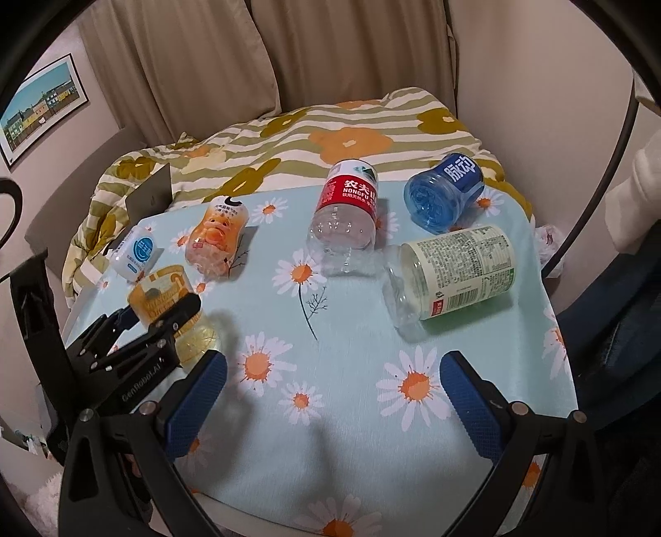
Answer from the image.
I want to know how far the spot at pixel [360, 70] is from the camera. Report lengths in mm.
Around 1049 millimeters.
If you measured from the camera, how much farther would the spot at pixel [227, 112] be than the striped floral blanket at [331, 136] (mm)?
Just about 397 millimeters.
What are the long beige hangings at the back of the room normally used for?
Covering a window
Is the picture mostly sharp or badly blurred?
Mostly sharp
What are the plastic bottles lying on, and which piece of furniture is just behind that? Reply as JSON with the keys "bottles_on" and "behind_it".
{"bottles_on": "table with a light blue daisy-print cover", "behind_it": "bed"}
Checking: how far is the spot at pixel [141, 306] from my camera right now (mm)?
About 161 millimeters from the camera.
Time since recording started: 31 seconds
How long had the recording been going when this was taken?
It had been going for 31 seconds.
